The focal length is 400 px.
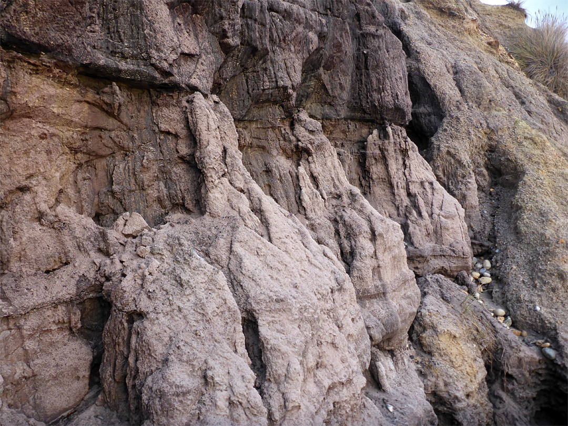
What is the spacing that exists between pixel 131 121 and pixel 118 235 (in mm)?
1058

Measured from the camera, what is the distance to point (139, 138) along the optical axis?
143 inches

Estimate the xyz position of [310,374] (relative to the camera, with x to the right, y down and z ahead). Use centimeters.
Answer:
(21, 128, 316)

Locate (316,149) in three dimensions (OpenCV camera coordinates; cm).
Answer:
(42, -82, 511)

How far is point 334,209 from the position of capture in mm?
4914

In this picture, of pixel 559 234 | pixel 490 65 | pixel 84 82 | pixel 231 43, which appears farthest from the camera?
pixel 490 65

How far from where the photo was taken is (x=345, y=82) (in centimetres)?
570

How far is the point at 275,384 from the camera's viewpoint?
115 inches

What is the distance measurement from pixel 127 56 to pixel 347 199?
296 cm

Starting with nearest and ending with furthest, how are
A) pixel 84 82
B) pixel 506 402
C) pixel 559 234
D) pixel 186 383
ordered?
pixel 186 383, pixel 84 82, pixel 506 402, pixel 559 234

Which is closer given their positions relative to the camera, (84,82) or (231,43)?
(84,82)

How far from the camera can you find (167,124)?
3.70 m

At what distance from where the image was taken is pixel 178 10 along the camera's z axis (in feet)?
11.5

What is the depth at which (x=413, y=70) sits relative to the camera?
752cm

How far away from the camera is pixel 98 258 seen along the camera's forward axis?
125 inches

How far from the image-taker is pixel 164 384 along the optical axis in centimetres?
264

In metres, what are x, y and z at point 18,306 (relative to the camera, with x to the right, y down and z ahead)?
(-1.85, 0.65, 2.77)

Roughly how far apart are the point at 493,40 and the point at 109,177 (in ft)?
30.8

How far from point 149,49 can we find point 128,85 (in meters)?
0.41

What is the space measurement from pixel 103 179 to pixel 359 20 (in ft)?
14.0

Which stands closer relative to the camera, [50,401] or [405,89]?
[50,401]

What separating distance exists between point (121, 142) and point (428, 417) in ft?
13.1
